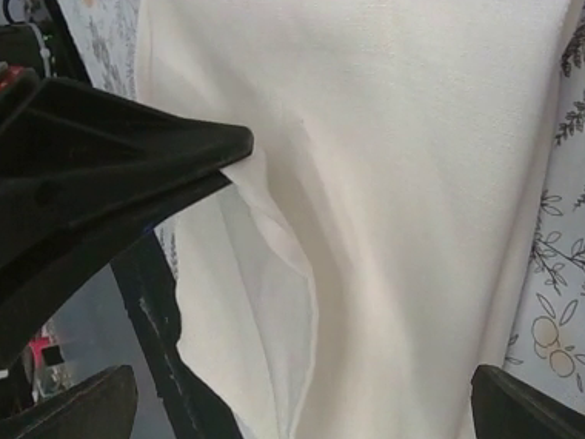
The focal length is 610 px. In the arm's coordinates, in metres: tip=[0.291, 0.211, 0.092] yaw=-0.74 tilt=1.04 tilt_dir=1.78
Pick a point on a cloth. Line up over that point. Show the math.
Cloth: pixel (348, 285)
Spot straight below the gripper: (485, 322)
Error right in the image ≈ -0.073 m
Error up in the image ≈ -0.008 m (as if seen from straight overhead; perspective puts the point's pixel above the landing spot)
Image right, in the arm's axes = (cos(yaw), sin(yaw)) = (cos(-0.74), sin(-0.74)) = (0.738, -0.674)
Image up, in the arm's axes = (-sin(yaw), cos(yaw)) = (0.674, 0.738)
Move = error right × image right + error up × image up = -0.073 × (0.738, -0.674) + (-0.008) × (0.674, 0.738) = (-0.059, 0.043) m
Goal = tip + move = (0.291, 0.211) + (-0.059, 0.043) = (0.232, 0.254) m
Distance to move = √((-0.059)² + 0.043²) = 0.073 m
Lined up already (within 0.02 m)? 0.073 ≥ 0.02, so no
